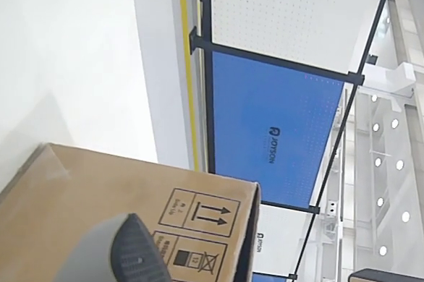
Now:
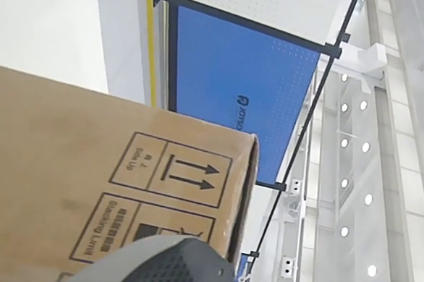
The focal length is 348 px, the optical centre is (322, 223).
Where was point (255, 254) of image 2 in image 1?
[293, 276]
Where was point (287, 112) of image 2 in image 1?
[316, 138]
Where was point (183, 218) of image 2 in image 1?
[206, 244]
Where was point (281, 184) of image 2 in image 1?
[315, 207]
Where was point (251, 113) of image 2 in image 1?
[282, 142]
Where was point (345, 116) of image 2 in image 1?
[377, 136]
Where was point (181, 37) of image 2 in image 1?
[217, 79]
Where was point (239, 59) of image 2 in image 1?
[270, 93]
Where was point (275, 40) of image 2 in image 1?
[302, 73]
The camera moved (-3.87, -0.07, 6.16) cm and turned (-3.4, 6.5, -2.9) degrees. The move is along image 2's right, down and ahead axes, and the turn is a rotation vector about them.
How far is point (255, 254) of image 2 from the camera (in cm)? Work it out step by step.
In image 1: (293, 276)
Lens distortion: small
Without the rotation = (293, 276) rotated by (3.4, -6.5, 2.9) degrees = (251, 253)
Parallax in x = 251 - 255 = -4 px, too small to triangulate
Estimated depth ≈ 419.0 cm
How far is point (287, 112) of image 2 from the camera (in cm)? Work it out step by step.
In image 1: (316, 138)
Lens distortion: small
Without the rotation = (316, 138) rotated by (3.4, -6.5, 2.9) degrees = (281, 114)
Parallax in x = 281 - 287 = -6 px, too small to triangulate
Estimated depth ≈ 259.6 cm
